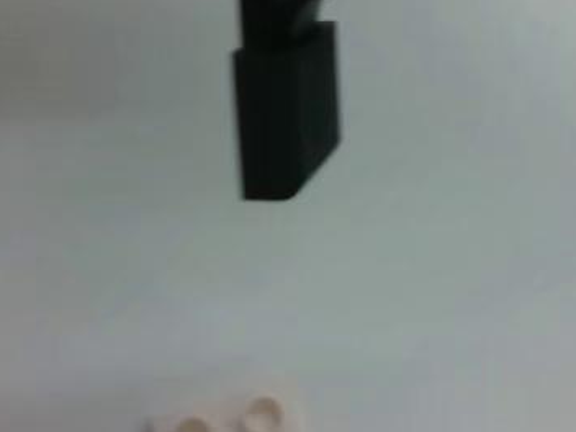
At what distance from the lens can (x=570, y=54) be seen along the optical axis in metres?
0.256

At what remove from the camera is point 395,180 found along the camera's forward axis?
244mm

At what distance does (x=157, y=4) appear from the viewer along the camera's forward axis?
251 mm

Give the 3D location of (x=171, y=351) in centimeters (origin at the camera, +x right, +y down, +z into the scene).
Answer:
(-2.7, 3.1, 22.9)

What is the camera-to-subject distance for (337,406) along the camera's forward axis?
0.229 metres

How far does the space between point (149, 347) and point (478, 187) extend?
88mm

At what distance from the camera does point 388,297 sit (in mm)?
236

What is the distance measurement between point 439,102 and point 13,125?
10.5 centimetres

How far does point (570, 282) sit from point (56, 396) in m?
0.123

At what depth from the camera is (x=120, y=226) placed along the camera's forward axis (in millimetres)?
235

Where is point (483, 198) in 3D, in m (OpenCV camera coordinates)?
(0.047, -0.004, 0.245)

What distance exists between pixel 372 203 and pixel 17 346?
0.090m

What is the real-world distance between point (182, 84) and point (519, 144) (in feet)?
0.276

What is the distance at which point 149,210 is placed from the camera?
0.237 metres

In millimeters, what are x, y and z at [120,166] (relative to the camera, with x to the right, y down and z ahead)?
(-41, -12, 239)

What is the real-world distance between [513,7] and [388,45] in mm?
34

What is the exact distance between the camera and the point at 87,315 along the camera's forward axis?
0.229 meters

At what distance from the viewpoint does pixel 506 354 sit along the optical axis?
235 millimetres
